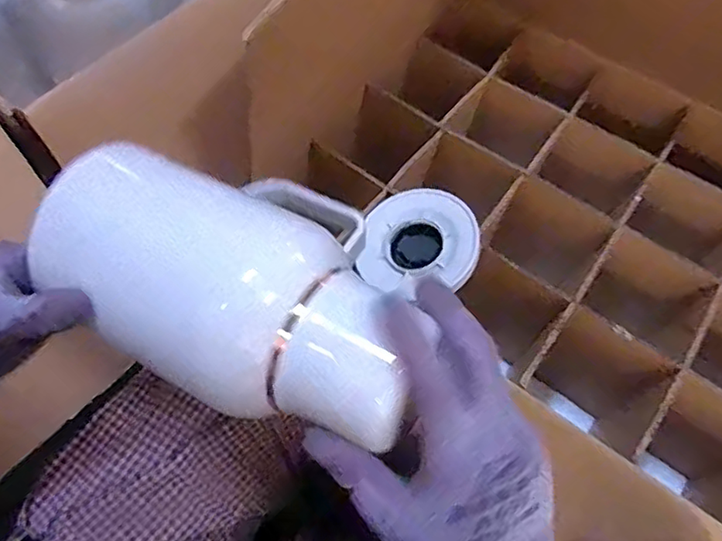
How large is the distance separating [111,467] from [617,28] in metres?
0.744

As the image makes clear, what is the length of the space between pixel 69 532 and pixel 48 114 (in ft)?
1.183

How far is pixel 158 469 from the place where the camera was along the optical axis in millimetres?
432

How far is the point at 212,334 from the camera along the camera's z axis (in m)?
0.319

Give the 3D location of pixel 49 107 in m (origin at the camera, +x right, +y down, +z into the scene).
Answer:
(-0.287, -0.150, 0.513)

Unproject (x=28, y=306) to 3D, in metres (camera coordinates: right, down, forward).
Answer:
(-0.194, 0.021, 0.324)

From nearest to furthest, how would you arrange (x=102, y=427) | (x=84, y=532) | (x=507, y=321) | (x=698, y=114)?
(x=84, y=532)
(x=102, y=427)
(x=507, y=321)
(x=698, y=114)

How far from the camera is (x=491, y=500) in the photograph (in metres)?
0.277

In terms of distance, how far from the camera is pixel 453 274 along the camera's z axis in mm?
589

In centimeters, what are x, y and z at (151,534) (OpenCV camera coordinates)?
(-15.7, 19.7, 42.6)

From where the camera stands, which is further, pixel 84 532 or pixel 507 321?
pixel 507 321

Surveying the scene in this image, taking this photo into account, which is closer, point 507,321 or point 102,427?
point 102,427

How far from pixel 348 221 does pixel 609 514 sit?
379 millimetres

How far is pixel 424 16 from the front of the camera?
0.768m

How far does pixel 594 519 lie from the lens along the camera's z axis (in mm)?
566

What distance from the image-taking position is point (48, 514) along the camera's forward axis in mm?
420

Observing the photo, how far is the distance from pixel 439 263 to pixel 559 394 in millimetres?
292

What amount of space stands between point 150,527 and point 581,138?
640 millimetres

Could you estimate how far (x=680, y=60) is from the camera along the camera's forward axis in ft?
2.437

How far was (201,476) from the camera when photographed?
44.8cm

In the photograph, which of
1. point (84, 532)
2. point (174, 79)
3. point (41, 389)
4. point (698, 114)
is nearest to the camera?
point (84, 532)

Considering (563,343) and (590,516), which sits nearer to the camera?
(590,516)

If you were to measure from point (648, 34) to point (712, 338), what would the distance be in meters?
0.363
